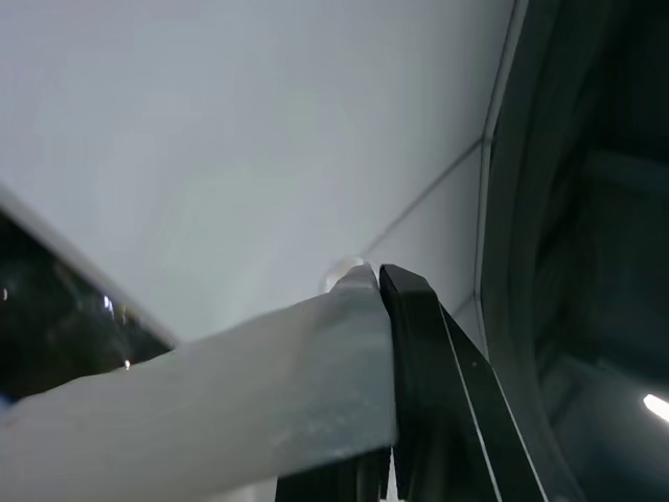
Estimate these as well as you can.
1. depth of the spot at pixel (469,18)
80.9 cm
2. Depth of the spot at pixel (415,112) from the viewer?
83.1 cm
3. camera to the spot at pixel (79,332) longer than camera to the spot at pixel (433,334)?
Yes
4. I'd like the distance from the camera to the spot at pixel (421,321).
7.1 cm
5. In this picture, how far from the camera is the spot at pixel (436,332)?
6.9 cm
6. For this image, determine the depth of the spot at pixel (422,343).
6.9 cm
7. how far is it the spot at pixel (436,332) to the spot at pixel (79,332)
96.6 cm
